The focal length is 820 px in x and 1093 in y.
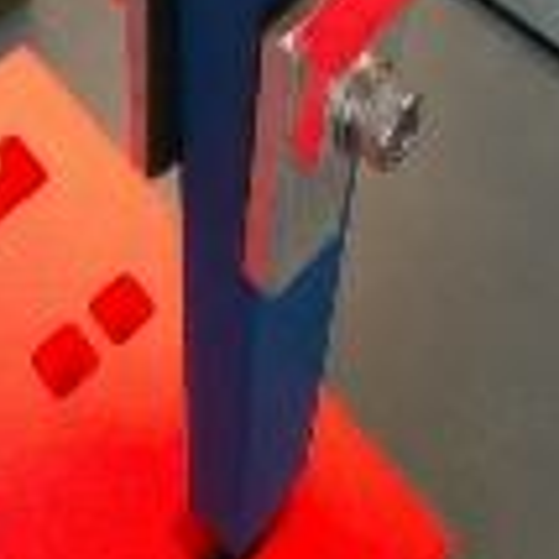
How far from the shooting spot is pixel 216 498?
220 mm

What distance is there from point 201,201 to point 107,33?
0.291 metres

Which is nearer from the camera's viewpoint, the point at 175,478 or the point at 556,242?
the point at 175,478

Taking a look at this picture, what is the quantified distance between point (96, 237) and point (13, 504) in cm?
8.4

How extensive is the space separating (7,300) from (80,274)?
2.7 cm

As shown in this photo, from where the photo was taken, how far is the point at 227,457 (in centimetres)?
20.3

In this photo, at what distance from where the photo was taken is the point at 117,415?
262mm

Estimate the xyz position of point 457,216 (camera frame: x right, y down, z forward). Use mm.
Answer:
(78, -20, 381)

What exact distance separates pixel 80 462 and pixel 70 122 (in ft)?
0.379

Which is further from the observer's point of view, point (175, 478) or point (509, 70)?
point (509, 70)

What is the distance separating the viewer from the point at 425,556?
250mm

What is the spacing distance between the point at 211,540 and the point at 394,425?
0.300 feet

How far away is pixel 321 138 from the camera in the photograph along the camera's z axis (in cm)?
11.6

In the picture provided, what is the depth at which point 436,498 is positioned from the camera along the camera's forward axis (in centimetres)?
31.3

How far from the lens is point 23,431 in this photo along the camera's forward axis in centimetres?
25.6

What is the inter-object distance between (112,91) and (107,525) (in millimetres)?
205

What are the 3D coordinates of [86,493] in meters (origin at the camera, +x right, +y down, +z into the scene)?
(-0.060, 0.050, 0.248)

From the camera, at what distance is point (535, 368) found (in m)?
0.345

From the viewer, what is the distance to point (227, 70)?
129mm

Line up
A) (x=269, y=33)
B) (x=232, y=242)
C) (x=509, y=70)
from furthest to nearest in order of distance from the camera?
(x=509, y=70)
(x=232, y=242)
(x=269, y=33)

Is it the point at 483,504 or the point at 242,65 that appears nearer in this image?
the point at 242,65

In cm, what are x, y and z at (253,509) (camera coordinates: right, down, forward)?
(-0.7, 4.6, 21.7)

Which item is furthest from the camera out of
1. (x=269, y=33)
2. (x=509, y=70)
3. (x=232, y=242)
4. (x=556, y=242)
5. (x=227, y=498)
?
(x=509, y=70)
